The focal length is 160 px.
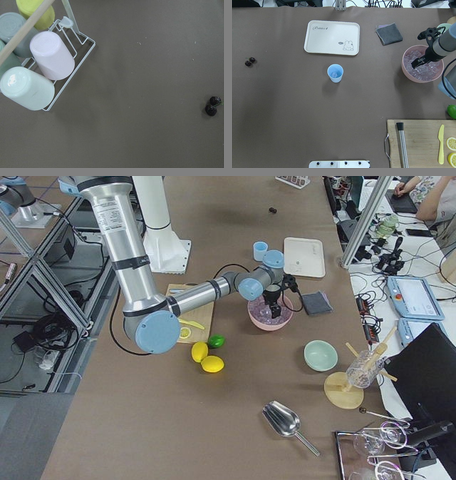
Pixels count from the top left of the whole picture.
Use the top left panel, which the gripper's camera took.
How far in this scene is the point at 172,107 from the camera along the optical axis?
1.435ft

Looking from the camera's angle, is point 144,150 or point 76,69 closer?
point 144,150

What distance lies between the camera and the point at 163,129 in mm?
425

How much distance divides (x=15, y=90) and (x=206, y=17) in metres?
0.547

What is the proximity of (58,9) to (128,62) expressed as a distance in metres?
0.265

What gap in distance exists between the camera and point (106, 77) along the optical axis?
44.8 centimetres

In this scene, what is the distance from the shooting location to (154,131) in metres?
0.424

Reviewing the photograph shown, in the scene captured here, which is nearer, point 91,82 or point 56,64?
point 56,64

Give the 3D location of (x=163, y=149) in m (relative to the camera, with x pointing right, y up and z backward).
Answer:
(0.130, -0.165, -0.415)

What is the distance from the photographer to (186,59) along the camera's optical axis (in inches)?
18.39

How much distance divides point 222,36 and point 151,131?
355 millimetres

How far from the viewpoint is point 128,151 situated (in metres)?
0.411

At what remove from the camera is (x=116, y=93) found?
44.1 centimetres

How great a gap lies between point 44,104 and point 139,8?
1.271ft

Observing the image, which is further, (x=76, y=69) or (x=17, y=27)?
(x=76, y=69)

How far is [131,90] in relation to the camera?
444mm

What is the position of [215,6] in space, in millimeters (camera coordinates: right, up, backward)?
(323, 247, -506)
